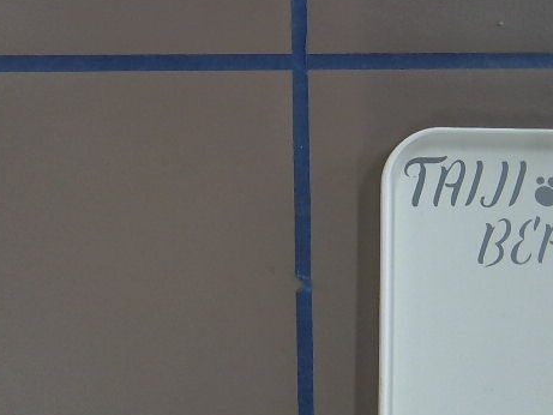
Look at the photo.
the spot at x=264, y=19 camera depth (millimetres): 336
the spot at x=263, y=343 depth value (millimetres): 347
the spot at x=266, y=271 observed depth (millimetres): 345
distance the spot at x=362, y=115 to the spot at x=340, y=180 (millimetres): 42
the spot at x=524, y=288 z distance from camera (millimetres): 365
